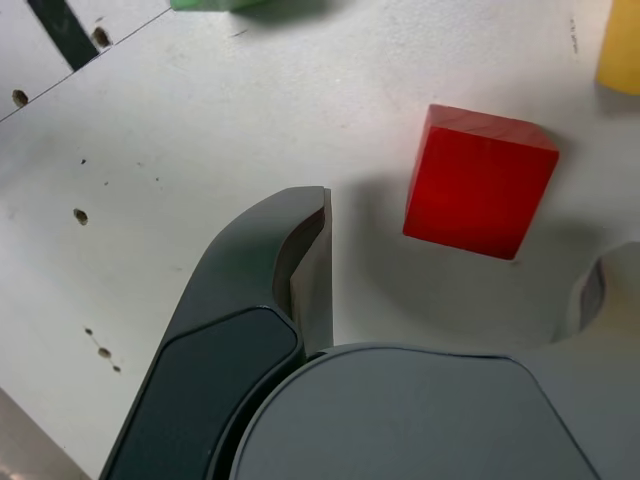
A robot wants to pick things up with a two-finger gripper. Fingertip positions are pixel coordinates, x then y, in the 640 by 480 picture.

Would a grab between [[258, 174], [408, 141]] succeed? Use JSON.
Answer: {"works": false, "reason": "finger_hits_object"}

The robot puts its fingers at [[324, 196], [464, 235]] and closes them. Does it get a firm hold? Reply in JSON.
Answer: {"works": false, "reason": "finger_hits_object"}

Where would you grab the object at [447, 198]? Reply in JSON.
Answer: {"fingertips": [[389, 152], [551, 186]]}

